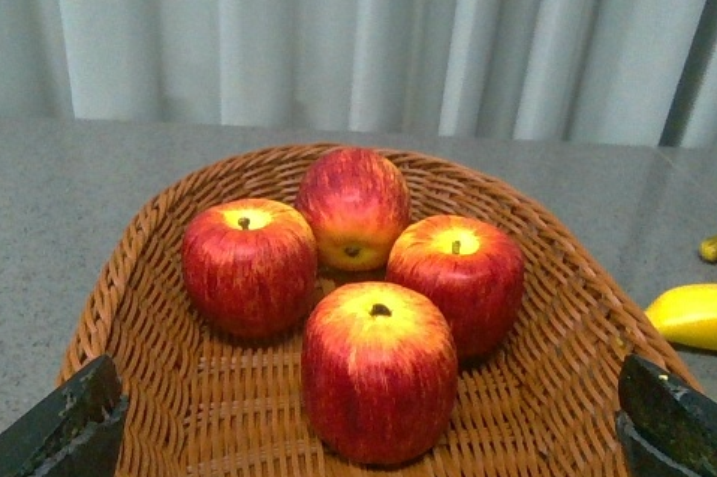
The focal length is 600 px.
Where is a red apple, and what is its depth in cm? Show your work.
Position in the image: (460, 260)
Edges: (418, 222), (510, 327)
Size in the image = √((510 - 418)² + (327 - 222)²) = 140 px
Actual size ≈ 6.9 cm
Depth = focal length · actual size / size in the image = 600 · 6.9 / 140 = 29.6 cm
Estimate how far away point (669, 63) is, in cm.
60.3
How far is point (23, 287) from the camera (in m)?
0.378
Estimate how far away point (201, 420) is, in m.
0.272
